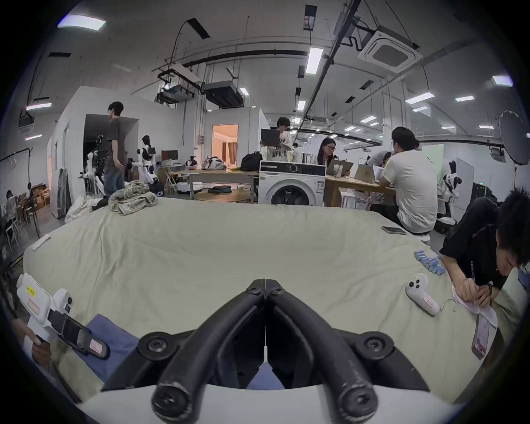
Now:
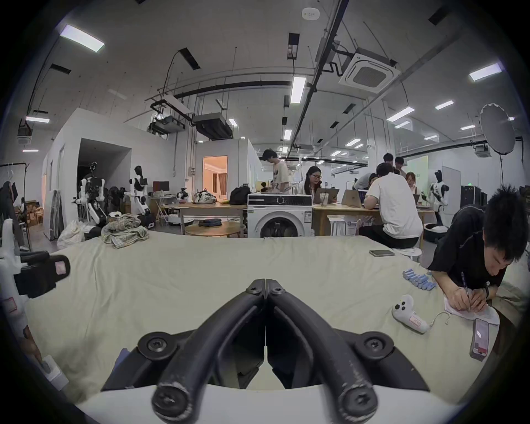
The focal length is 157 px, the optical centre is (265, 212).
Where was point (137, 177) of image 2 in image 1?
[145, 147]
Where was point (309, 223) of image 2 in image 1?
[321, 194]
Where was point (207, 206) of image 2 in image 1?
[217, 172]
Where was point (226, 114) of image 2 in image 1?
[237, 83]
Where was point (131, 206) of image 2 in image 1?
[139, 176]
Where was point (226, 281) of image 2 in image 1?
[238, 244]
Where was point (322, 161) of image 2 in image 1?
[335, 136]
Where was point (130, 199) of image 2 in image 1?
[138, 169]
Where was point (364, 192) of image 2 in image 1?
[379, 168]
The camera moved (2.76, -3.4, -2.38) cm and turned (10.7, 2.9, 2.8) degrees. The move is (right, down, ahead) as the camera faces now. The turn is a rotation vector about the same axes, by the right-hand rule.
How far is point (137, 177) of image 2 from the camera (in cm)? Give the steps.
Match in image 1: (145, 147)
Lens distortion: too large to triangulate
Depth by eye ≈ 286.7 cm
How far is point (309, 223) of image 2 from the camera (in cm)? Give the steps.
Match in image 1: (321, 194)
Lens distortion: small
With the camera's turn undone = (321, 194) rotated by (-10.7, -2.9, -2.8) degrees = (312, 221)
Parallax in x = 312 - 309 = 3 px, too small to triangulate
Depth by eye ≈ 138.7 cm
